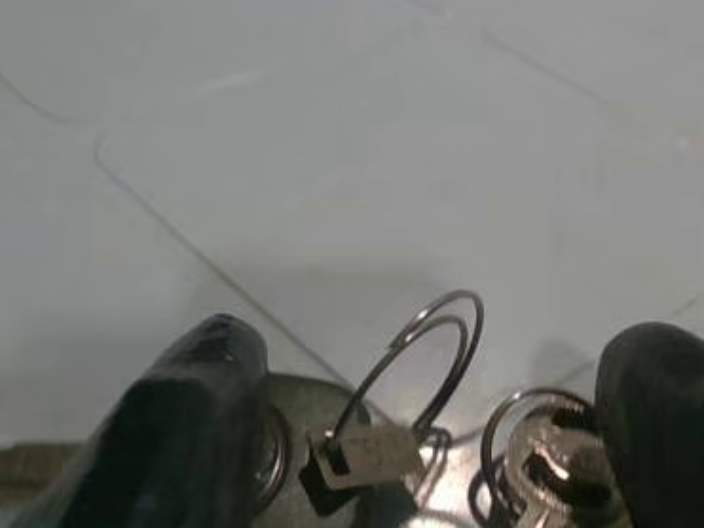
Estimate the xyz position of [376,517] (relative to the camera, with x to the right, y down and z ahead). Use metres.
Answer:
(0.003, 0.035, 0.105)

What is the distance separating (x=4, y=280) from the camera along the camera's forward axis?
134mm

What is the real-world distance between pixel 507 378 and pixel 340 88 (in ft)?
0.301

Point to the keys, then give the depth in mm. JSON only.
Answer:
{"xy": [370, 454], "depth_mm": 103}

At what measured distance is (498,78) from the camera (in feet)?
0.646

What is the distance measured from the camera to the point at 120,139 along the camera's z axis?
0.544 ft

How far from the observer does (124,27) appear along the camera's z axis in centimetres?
20.1

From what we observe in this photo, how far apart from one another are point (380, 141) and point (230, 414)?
10.2 cm

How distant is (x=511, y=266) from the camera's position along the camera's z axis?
14.5cm

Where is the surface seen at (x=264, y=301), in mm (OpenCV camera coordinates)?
(-15, 7, 134)

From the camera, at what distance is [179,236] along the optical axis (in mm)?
145

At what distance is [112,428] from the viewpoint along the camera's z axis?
0.238 feet

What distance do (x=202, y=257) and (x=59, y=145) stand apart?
0.046 m

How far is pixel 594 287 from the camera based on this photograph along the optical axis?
0.143m

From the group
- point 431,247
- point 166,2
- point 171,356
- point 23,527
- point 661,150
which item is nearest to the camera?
point 23,527

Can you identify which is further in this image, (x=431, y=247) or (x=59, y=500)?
(x=431, y=247)

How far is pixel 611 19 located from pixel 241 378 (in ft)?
0.599

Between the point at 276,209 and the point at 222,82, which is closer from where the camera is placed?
the point at 276,209
